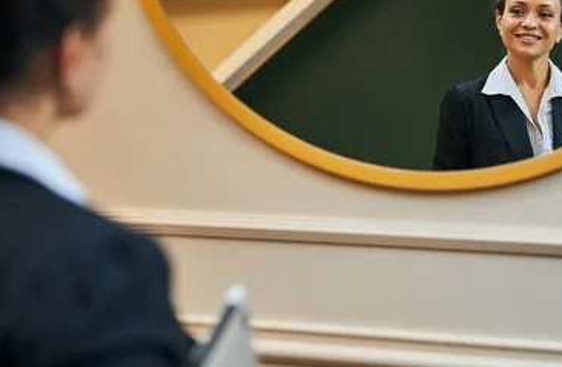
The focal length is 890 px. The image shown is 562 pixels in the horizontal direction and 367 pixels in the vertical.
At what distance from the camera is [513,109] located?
1.37m

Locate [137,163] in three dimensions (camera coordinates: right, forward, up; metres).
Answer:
(-0.25, 1.58, 0.04)

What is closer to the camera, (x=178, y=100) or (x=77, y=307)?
(x=77, y=307)

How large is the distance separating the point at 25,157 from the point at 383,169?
817mm

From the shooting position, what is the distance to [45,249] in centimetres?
65

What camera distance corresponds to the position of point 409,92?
4.61 ft

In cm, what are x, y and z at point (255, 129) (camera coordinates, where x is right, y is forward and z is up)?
(-4, 149, 9)

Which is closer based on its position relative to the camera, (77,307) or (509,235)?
(77,307)

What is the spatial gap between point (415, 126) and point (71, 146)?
2.05 feet

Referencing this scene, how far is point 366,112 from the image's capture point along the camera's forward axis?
4.68ft

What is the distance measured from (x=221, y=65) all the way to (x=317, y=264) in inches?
14.7

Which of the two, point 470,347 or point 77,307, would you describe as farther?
point 470,347

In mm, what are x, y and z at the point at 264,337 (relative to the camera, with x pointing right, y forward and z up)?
(-28, 1539, -265)

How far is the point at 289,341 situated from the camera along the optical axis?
1.53 metres

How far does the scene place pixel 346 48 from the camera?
1416mm

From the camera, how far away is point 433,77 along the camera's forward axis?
139cm

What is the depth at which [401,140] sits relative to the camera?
1423 millimetres

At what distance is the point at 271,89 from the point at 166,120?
20 centimetres

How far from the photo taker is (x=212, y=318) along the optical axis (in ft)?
5.22

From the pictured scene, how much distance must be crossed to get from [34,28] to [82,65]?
0.06 meters

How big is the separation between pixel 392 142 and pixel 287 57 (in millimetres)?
220
